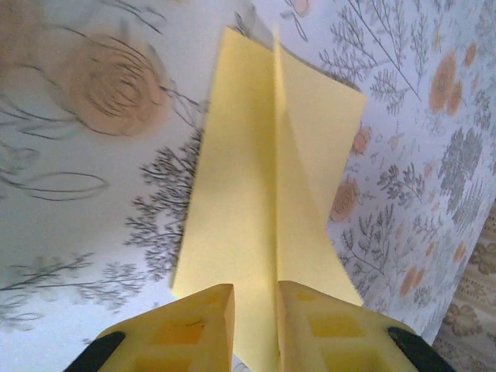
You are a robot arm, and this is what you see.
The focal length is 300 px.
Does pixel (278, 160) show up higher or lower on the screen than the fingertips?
higher

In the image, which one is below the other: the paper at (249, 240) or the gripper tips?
the gripper tips

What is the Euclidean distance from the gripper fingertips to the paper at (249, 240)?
46 mm

